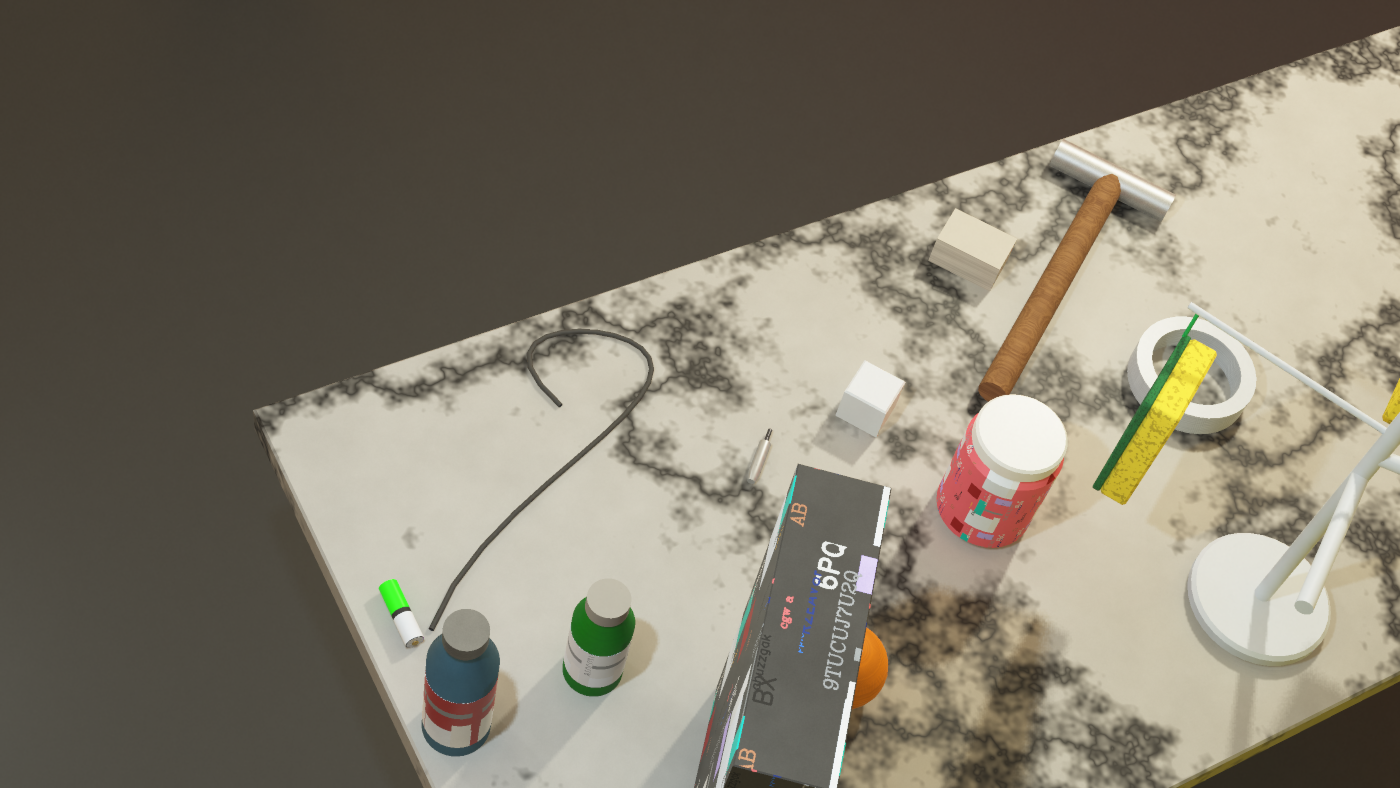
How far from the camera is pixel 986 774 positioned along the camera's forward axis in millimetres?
1377

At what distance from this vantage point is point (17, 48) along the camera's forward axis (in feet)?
8.030

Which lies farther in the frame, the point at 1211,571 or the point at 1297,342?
the point at 1297,342

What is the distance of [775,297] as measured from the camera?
5.212 feet

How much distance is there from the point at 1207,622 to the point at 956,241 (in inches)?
14.85

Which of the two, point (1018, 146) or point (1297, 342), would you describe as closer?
point (1297, 342)

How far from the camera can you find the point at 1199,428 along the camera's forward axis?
61.74 inches

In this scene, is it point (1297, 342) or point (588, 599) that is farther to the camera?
point (1297, 342)

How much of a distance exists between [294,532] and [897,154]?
37.99 inches

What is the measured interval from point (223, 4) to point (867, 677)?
1.578 m

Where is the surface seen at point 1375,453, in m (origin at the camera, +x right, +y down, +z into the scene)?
(0.459, 0.040, 1.307)

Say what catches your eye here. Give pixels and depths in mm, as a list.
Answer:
- battery [401,613]: 1363 mm
- plug [759,458]: 1487 mm

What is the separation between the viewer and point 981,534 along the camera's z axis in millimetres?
1462

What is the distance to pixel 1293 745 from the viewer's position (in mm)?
2162

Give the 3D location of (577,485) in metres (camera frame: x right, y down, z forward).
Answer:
(-0.093, 0.069, 1.460)

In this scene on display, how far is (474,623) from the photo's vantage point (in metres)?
1.222

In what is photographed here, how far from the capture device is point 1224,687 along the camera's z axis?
144.6cm

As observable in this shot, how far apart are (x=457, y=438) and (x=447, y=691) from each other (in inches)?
10.86
